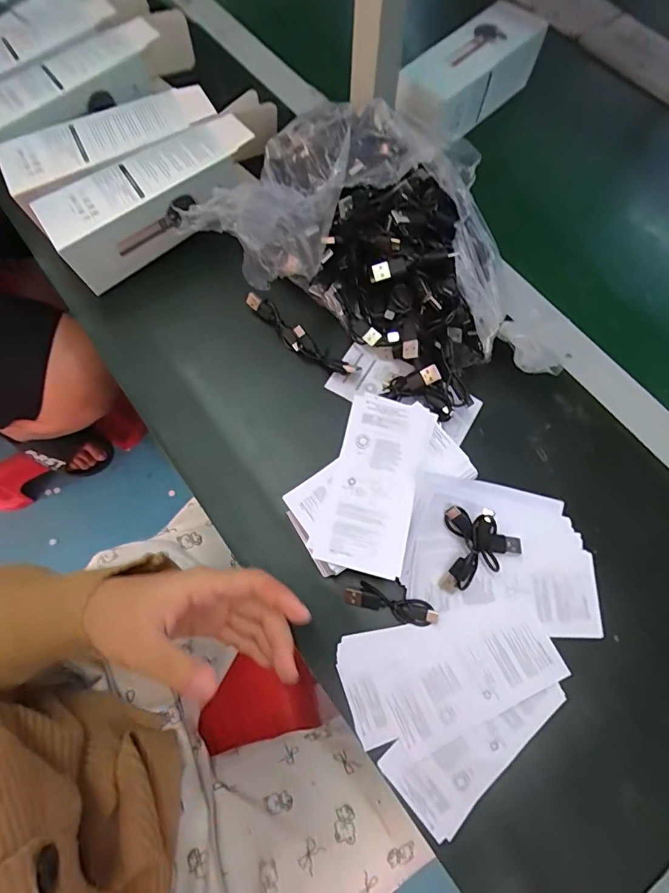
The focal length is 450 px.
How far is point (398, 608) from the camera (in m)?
0.311
